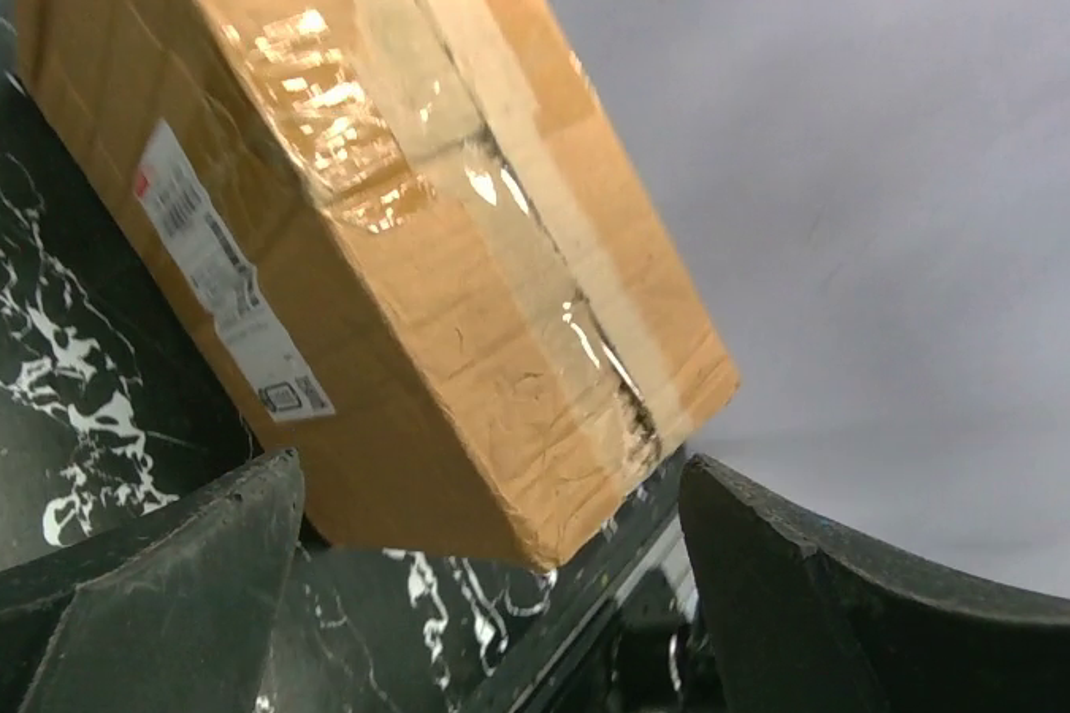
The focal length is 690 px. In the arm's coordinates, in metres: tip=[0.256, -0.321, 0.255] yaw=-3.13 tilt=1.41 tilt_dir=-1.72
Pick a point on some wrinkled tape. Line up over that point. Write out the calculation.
Wrinkled tape: at (476, 190)
Spot straight below the gripper: (108, 598)
Gap right in the picture ≈ 0.017 m
Gap up in the picture ≈ 0.107 m
Picture right, in the arm's axes = (cos(yaw), sin(yaw)) = (cos(-3.13), sin(-3.13)) = (-1.000, -0.012)
Picture up, in the arm's axes = (-sin(yaw), cos(yaw)) = (0.012, -1.000)
Move = gap right × picture right + gap up × picture up = 0.017 × (-1.000, -0.012) + 0.107 × (0.012, -1.000) = (-0.016, -0.107) m
New position = tip + move = (0.256, -0.321) + (-0.016, -0.107) = (0.240, -0.428) m
Distance to move = √((-0.016)² + (-0.107)²) = 0.108 m
Already lined up (within 0.02 m)? 0.108 ≥ 0.02, so no
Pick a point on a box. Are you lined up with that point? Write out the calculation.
Box: at (379, 270)
Spot straight below the gripper: (108, 598)
Gap right in the picture ≈ -0.006 m (measured parallel to the ground, though from here the point appears right of the landing spot)
Gap up in the picture ≈ 0.071 m
Picture right, in the arm's axes = (cos(yaw), sin(yaw)) = (cos(-3.13), sin(-3.13)) = (-1.000, -0.012)
Picture up, in the arm's axes = (-sin(yaw), cos(yaw)) = (0.012, -1.000)
Move = gap right × picture right + gap up × picture up = -0.006 × (-1.000, -0.012) + 0.071 × (0.012, -1.000) = (0.007, -0.071) m
New position = tip + move = (0.256, -0.321) + (0.007, -0.071) = (0.263, -0.392) m
Distance to move = √(0.007² + (-0.071)²) = 0.071 m
Lined up (within 0.02 m)? 0.071 ≥ 0.02, so no
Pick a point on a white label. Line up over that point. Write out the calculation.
White label: at (229, 278)
Spot straight below the gripper: (108, 598)
Gap right in the picture ≈ -0.014 m (measured parallel to the ground, though from here the point appears right of the landing spot)
Gap up in the picture ≈ 0.113 m
Picture right, in the arm's axes = (cos(yaw), sin(yaw)) = (cos(-3.13), sin(-3.13)) = (-1.000, -0.012)
Picture up, in the arm's axes = (-sin(yaw), cos(yaw)) = (0.012, -1.000)
Move = gap right × picture right + gap up × picture up = -0.014 × (-1.000, -0.012) + 0.113 × (0.012, -1.000) = (0.015, -0.113) m
New position = tip + move = (0.256, -0.321) + (0.015, -0.113) = (0.271, -0.434) m
Distance to move = √(0.015² + (-0.113)²) = 0.114 m
Already lined up (within 0.02 m)? 0.114 ≥ 0.02, so no
